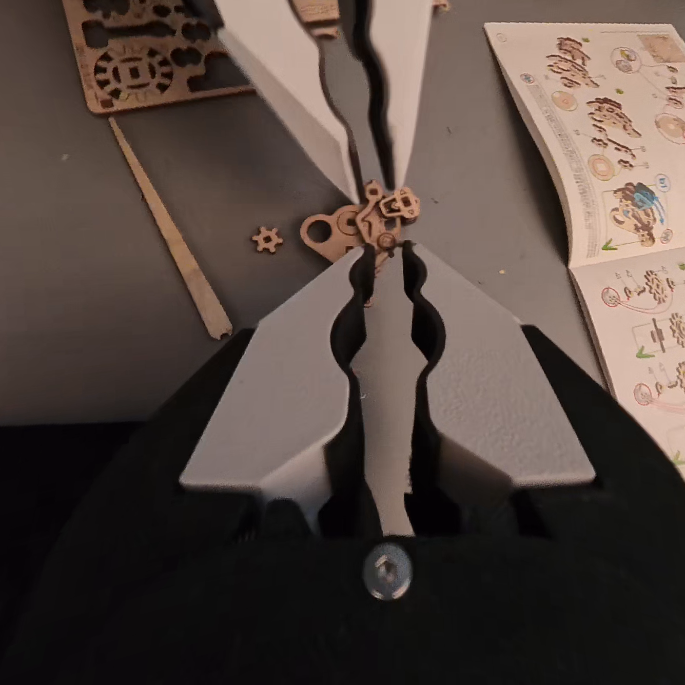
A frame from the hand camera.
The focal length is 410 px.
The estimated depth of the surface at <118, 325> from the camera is 16.7 cm.
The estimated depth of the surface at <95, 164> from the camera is 17.4 cm.
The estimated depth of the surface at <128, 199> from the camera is 17.3 cm.
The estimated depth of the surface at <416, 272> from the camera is 11.5 cm.
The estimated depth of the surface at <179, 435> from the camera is 7.8 cm.
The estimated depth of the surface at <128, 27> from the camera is 18.3 cm.
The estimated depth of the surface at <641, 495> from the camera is 6.1 cm.
